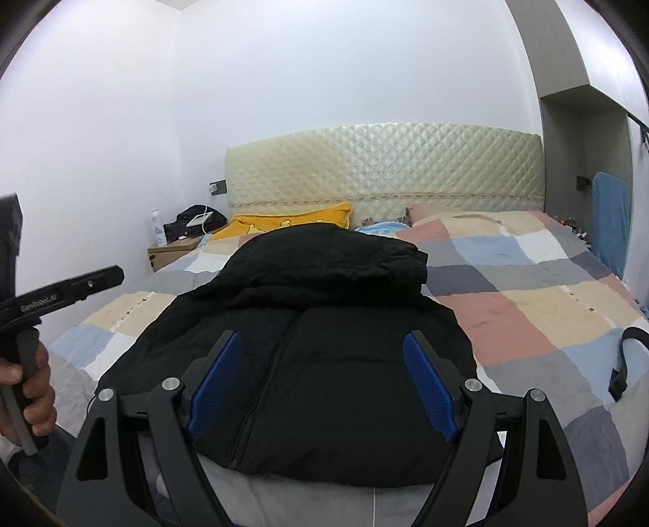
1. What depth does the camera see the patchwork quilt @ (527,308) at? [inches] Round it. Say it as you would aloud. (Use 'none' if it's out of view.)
Sixteen inches
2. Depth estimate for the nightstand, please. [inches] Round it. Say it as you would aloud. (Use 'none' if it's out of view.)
Forty-six inches
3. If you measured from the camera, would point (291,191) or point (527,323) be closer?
Point (527,323)
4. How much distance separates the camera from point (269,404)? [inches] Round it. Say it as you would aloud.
Ten inches
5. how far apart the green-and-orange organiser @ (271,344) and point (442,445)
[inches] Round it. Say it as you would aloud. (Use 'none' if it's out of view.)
none
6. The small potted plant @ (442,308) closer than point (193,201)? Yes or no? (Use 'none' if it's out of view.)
none
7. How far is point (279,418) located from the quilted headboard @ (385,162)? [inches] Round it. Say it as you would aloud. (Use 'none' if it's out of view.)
Forty-three inches
